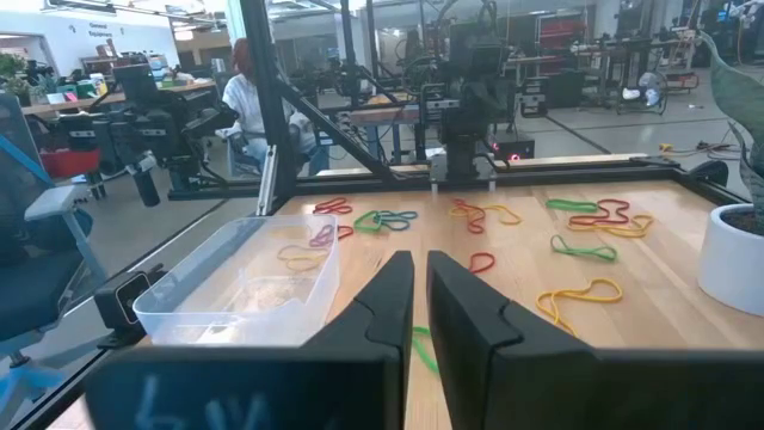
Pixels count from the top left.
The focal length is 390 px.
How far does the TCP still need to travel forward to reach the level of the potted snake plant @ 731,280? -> That'd be 214 mm.
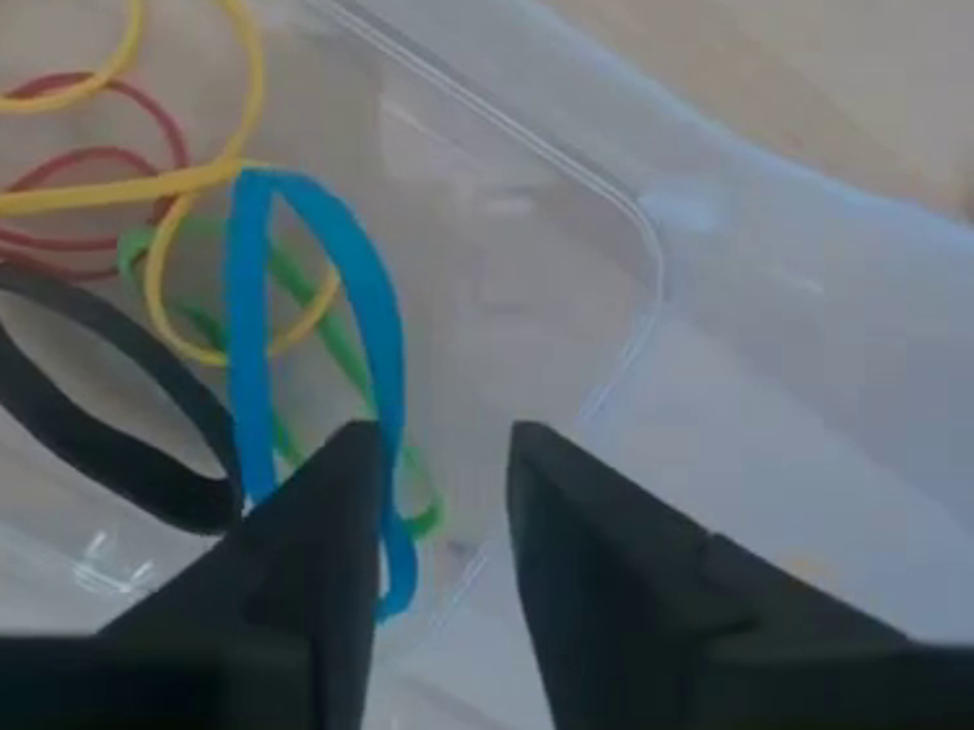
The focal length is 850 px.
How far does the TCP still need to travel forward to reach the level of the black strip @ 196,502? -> That'd be 25 mm.
